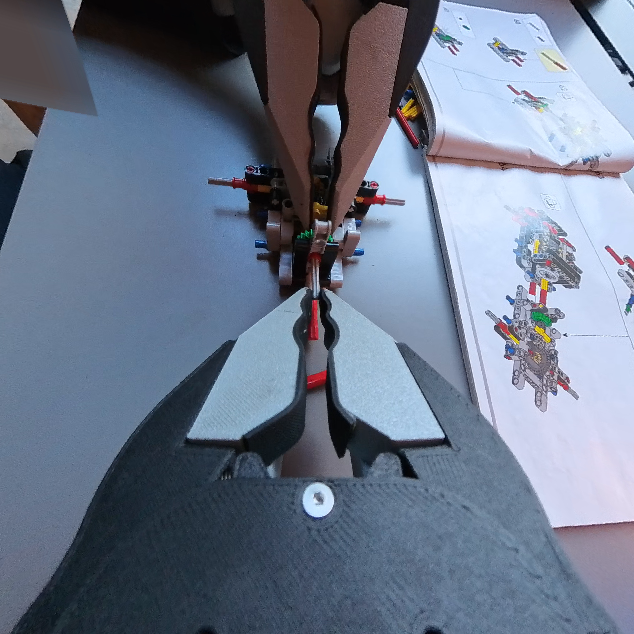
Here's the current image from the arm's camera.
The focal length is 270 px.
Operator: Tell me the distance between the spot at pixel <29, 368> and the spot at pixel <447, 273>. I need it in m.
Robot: 0.255 m
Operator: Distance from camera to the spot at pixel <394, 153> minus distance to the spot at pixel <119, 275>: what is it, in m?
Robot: 0.065 m
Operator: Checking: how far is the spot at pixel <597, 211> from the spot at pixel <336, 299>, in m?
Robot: 0.263 m
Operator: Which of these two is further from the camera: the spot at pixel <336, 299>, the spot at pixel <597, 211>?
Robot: The spot at pixel <597, 211>
